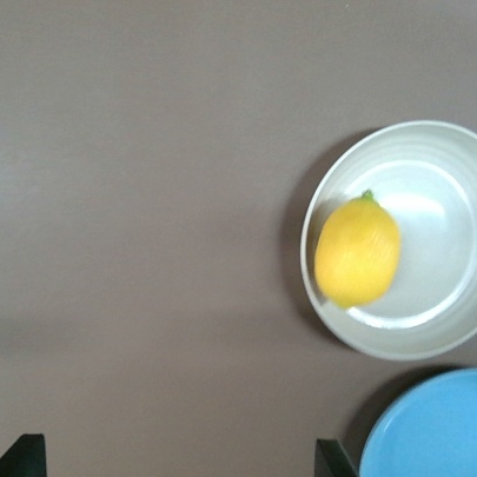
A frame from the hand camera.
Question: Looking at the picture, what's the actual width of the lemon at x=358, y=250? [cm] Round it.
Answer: about 8 cm

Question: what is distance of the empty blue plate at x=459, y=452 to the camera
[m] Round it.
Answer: about 0.44 m

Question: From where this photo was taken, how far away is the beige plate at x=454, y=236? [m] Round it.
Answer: about 0.40 m

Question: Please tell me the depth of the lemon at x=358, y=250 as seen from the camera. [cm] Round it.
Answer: about 33 cm

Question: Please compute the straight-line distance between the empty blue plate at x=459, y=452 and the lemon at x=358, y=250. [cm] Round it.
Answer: about 25 cm

